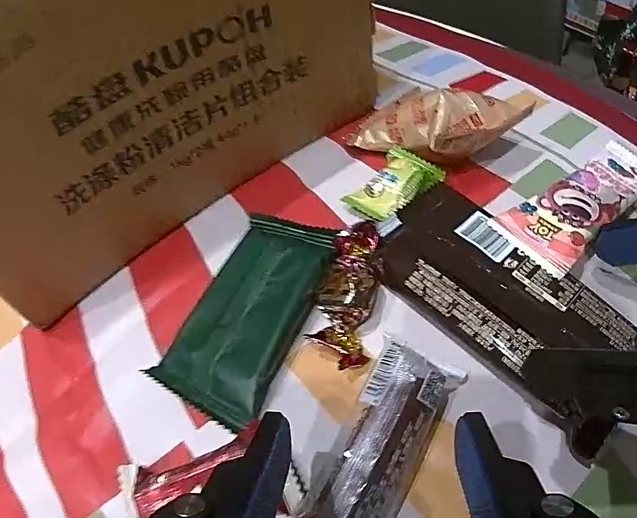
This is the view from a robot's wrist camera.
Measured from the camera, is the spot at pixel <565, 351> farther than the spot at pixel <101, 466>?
no
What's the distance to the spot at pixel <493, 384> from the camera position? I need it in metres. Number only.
0.144
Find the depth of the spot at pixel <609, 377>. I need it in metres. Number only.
0.092
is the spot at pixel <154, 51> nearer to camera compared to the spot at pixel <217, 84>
yes
